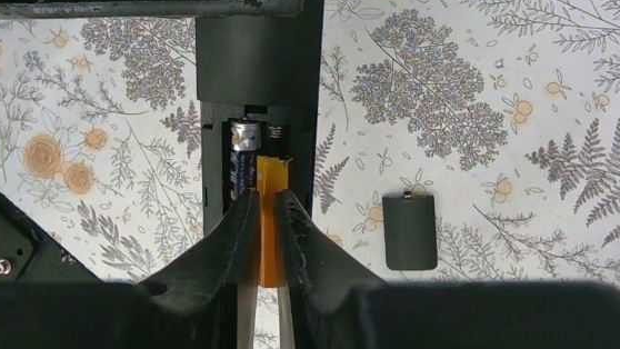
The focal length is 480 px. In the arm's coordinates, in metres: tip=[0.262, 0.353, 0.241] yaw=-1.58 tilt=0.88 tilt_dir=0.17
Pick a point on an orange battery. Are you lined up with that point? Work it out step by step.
Orange battery: pixel (272, 166)
Spot straight below the gripper: (266, 199)
Offset right in the picture ≈ 0.002 m
Offset up in the picture ≈ 0.010 m
Picture right, in the arm's axes = (cos(yaw), sin(yaw)) = (cos(-1.58), sin(-1.58)) = (-0.009, -1.000)
Picture up, in the arm's axes = (-sin(yaw), cos(yaw)) = (1.000, -0.009)
Move = offset right × picture right + offset up × picture up = 0.002 × (-0.009, -1.000) + 0.010 × (1.000, -0.009) = (0.010, -0.002) m
Target = tip + move = (0.262, 0.353) + (0.010, -0.002) = (0.272, 0.351) m
Distance to move = √(0.010² + (-0.002)²) = 0.010 m
Lined up (within 0.02 m)? 0.010 < 0.02, so yes
